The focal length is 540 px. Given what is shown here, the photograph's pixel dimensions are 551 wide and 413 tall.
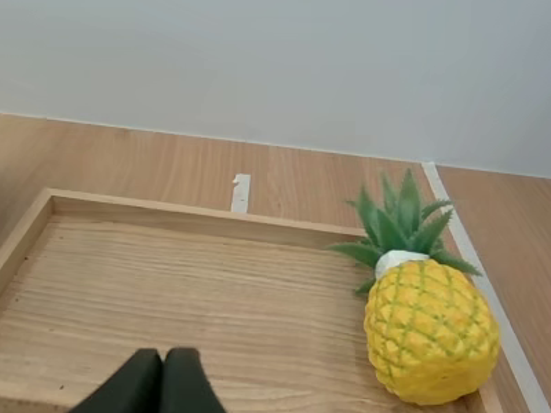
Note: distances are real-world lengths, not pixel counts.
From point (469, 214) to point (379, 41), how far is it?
0.154 meters

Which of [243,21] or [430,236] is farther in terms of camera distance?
[243,21]

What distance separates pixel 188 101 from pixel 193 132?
3.0 centimetres

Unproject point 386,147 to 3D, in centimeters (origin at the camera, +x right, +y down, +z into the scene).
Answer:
(9.8, -5.2, 49.1)

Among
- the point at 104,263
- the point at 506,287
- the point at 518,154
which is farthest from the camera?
the point at 518,154

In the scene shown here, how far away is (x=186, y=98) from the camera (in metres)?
0.466

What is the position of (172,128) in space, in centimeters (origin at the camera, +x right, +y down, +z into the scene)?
(-9.3, -7.0, 48.1)

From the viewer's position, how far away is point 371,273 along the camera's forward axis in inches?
13.37

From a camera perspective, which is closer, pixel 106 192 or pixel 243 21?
pixel 106 192

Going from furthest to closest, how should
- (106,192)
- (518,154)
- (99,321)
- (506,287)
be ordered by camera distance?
(518,154) → (106,192) → (506,287) → (99,321)

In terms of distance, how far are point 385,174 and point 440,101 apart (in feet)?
0.257

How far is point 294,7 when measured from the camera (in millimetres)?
426

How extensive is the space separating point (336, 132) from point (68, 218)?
248 mm

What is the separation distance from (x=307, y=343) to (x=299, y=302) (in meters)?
0.031

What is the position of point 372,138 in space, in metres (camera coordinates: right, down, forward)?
(0.085, -0.060, 0.486)

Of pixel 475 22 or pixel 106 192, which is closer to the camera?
pixel 106 192

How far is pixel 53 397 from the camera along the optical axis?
215 millimetres

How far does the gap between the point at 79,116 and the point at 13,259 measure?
0.220 m

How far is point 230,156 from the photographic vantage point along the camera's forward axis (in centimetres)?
46.0

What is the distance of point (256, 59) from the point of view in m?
0.448

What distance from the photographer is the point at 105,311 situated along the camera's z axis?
279mm

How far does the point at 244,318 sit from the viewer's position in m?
0.291

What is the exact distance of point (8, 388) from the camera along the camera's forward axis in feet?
0.702
